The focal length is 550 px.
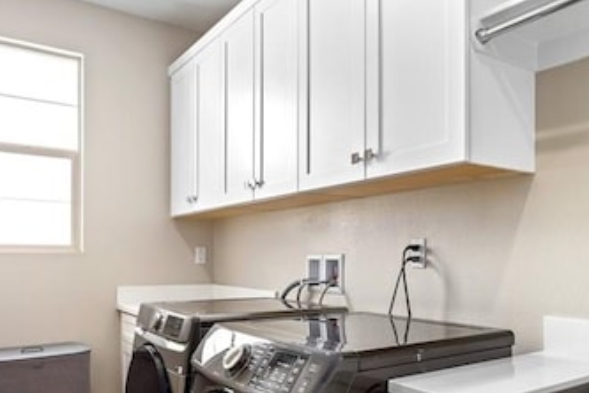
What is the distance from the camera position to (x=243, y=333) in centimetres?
151

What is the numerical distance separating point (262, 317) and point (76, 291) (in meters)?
1.75

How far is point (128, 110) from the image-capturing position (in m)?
3.49

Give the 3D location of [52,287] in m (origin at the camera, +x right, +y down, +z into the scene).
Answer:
(-1.37, 0.53, 3.16)

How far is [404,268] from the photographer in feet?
6.86

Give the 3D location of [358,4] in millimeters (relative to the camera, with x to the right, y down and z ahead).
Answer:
(216, -623, 1887)

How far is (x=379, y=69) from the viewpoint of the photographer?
5.86ft

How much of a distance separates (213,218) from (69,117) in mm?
1012

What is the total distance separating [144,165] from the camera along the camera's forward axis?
3.52m

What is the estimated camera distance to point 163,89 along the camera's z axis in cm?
362

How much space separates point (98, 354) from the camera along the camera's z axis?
3250mm

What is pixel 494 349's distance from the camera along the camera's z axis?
1.49 meters

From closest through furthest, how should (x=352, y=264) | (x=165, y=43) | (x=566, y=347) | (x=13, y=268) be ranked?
(x=566, y=347)
(x=352, y=264)
(x=13, y=268)
(x=165, y=43)

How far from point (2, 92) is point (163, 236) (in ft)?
3.83

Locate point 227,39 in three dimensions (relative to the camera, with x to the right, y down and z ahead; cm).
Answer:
(-32, -75, 281)

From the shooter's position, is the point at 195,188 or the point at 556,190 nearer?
the point at 556,190

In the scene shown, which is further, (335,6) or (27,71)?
(27,71)

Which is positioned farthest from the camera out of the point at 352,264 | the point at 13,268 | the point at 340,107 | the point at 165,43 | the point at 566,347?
the point at 165,43

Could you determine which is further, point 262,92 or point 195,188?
point 195,188

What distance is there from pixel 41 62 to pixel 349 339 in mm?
2710

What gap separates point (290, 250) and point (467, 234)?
118 centimetres

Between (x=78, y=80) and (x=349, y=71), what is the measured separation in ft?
6.78

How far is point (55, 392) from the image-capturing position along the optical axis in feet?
8.98
